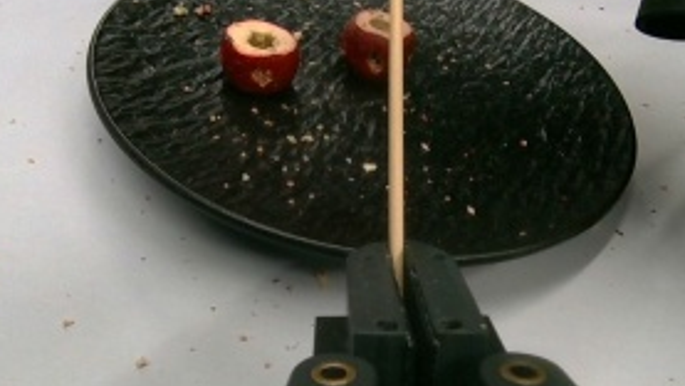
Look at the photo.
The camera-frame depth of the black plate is 20.9 cm.
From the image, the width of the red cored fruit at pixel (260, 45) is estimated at 2.8 cm.
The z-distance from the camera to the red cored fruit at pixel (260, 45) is 20.7 cm.
